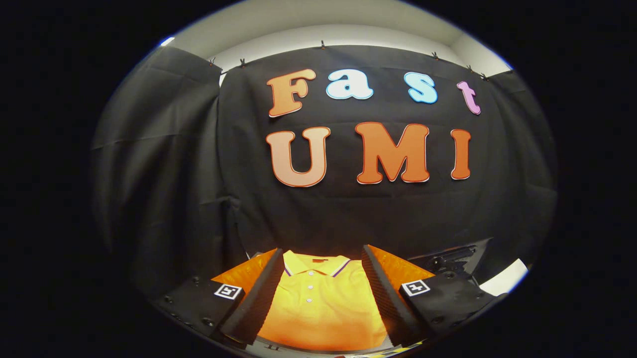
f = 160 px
| Euclidean the surface at x=391, y=199–the black cloth wall at x=349, y=214 | 23 centimeters |
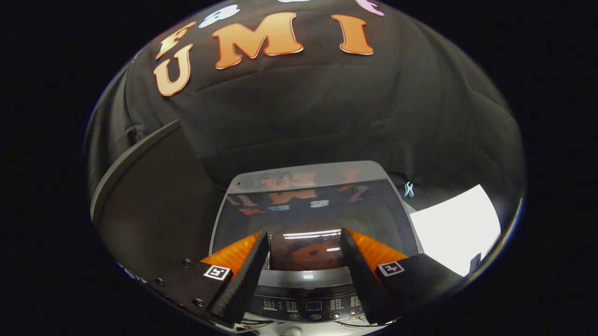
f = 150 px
| Euclidean the small pale clip at x=409, y=189–the surface at x=199, y=94 | 164 centimeters |
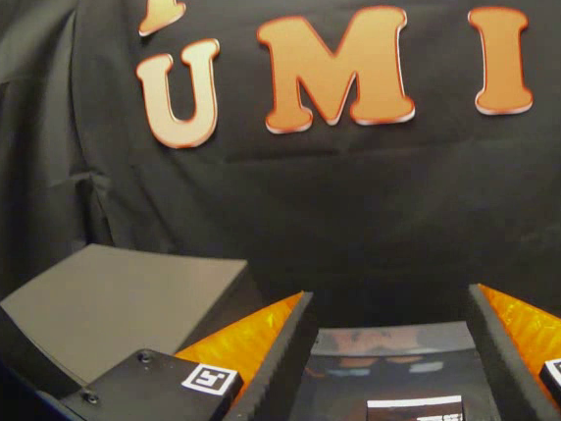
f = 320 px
| Euclidean the surface at x=249, y=44–the surface at x=325, y=266 | 74 centimeters |
